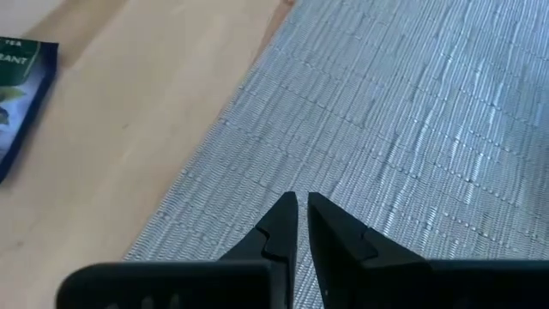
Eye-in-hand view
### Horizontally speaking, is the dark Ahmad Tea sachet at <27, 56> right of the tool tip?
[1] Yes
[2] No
2

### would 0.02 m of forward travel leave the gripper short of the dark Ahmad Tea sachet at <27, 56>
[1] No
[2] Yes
2

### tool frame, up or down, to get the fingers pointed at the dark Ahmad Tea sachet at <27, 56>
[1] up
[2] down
1

